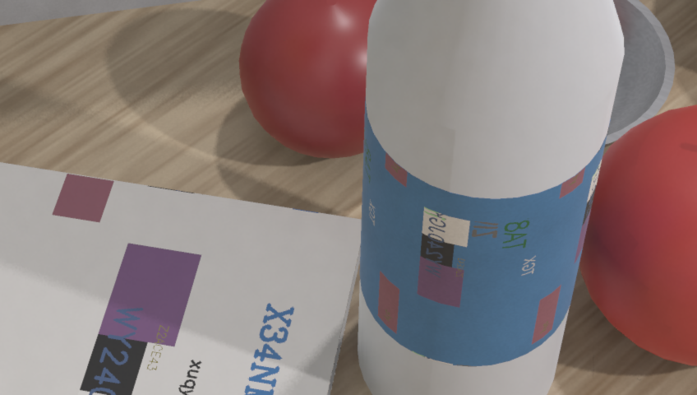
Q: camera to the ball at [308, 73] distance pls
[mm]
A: approx. 495 mm
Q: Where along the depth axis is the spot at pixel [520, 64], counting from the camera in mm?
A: approx. 357 mm
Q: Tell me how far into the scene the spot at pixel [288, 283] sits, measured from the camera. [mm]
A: approx. 497 mm
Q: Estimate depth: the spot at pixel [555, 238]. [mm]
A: approx. 407 mm
